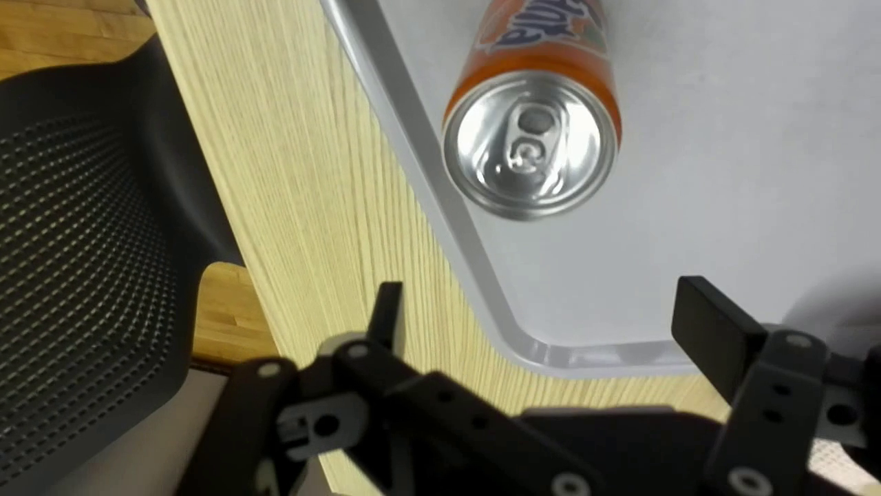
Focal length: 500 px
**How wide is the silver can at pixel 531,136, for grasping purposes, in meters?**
0.053 m

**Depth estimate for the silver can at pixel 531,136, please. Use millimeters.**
153 mm

